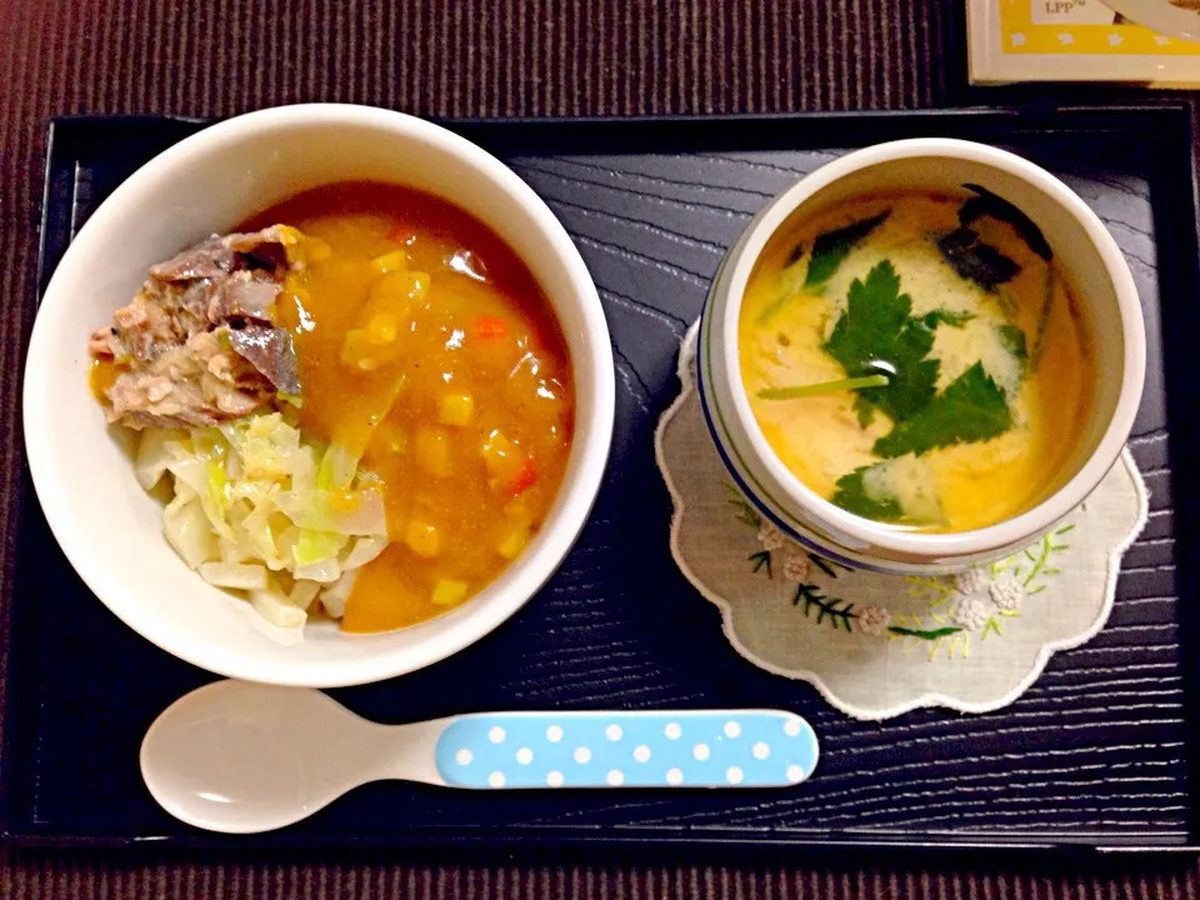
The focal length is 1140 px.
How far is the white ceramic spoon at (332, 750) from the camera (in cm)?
24.6
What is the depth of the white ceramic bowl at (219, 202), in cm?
21.6
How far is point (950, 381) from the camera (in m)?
0.210
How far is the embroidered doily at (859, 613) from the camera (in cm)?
24.8
